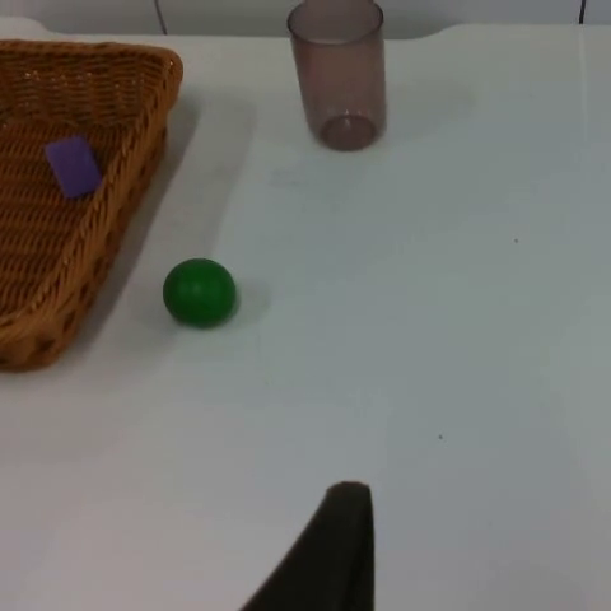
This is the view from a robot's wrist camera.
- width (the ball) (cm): 4.5
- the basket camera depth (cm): 62.5
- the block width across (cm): 2.9
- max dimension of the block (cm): 4.1
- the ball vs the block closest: ball
